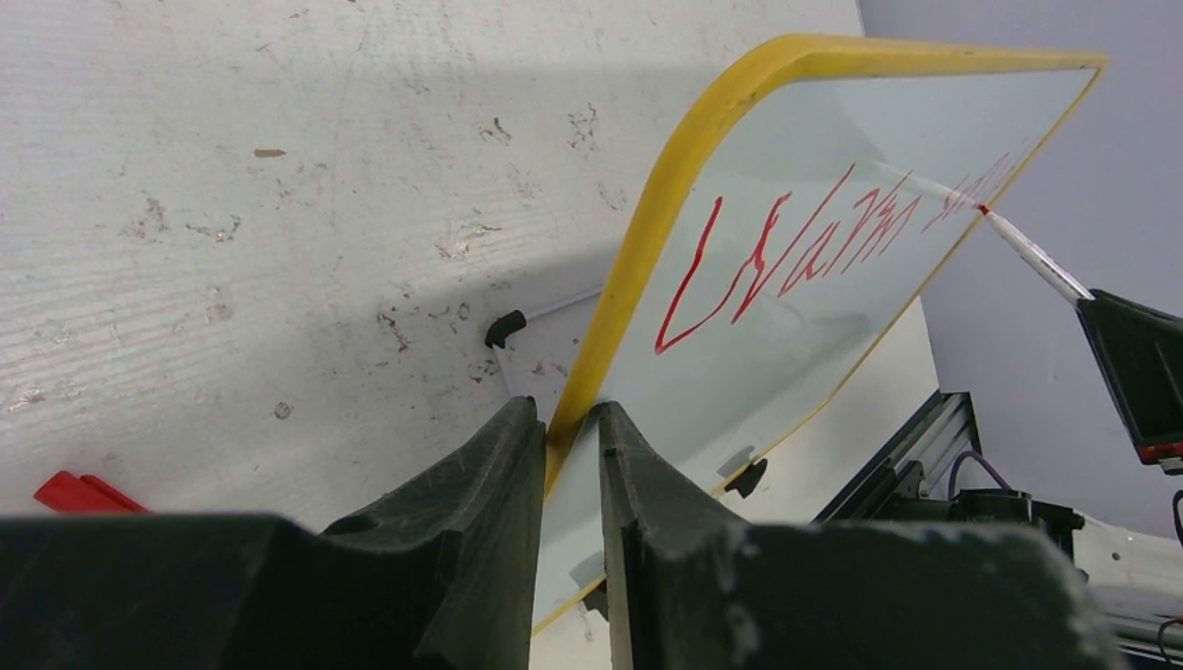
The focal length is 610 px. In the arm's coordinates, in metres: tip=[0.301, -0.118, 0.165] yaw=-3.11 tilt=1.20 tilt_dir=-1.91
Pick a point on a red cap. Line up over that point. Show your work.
Red cap: pixel (84, 493)
Spot straight below the gripper: (567, 411)
Offset right in the image ≈ -0.084 m
Offset up in the image ≈ -0.025 m
Image right, in the arm's axes = (cos(yaw), sin(yaw)) = (cos(-3.11), sin(-3.11)) = (-1.000, -0.032)
Image up, in the arm's axes = (-sin(yaw), cos(yaw)) = (0.032, -1.000)
Move = offset right · image right + offset up · image up = -0.084 · (-1.000, -0.032) + (-0.025) · (0.032, -1.000) = (0.083, 0.028) m
New position = tip + move = (0.301, -0.118) + (0.083, 0.028) = (0.384, -0.090) m
Length of the move = √(0.083² + 0.028²) = 0.088 m
Already lined up (within 0.02 m)? 0.088 ≥ 0.02, so no
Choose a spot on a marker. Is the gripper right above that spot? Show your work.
Marker: pixel (1026, 251)
Spot straight below the gripper: (567, 411)
Offset right in the image ≈ 0.313 m
Offset up in the image ≈ 0.103 m
Image right, in the arm's axes = (cos(yaw), sin(yaw)) = (cos(-3.11), sin(-3.11)) = (-1.000, -0.032)
Image up, in the arm's axes = (-sin(yaw), cos(yaw)) = (0.032, -1.000)
Move = offset right · image right + offset up · image up = 0.313 · (-1.000, -0.032) + 0.103 · (0.032, -1.000) = (-0.310, -0.113) m
New position = tip + move = (0.301, -0.118) + (-0.310, -0.113) = (-0.009, -0.231) m
Length of the move = √((-0.310)² + (-0.113)²) = 0.330 m
Lined up (within 0.02 m)? 0.330 ≥ 0.02, so no
